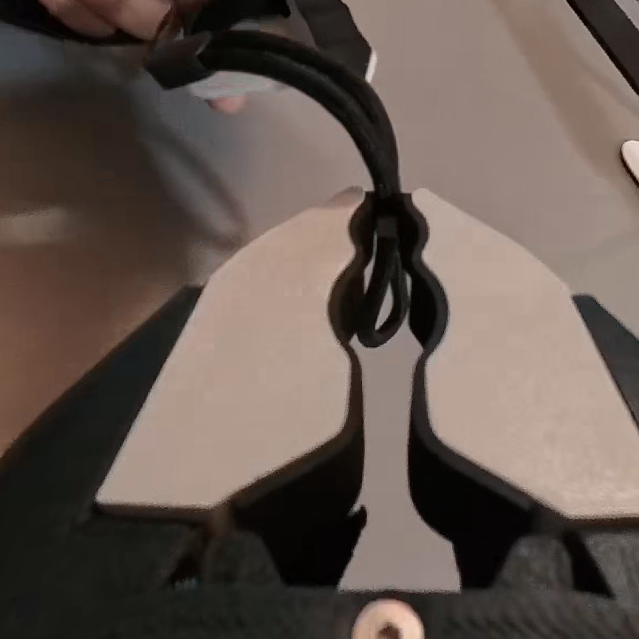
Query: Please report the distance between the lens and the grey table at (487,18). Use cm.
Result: About 43.6 cm.
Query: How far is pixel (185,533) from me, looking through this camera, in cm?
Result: About 6.9 cm.
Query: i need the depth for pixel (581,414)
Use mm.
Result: About 75 mm.
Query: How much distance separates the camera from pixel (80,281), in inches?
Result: About 8.3 in.
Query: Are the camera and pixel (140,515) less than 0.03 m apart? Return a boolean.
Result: False
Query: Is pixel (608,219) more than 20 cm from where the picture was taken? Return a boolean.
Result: True
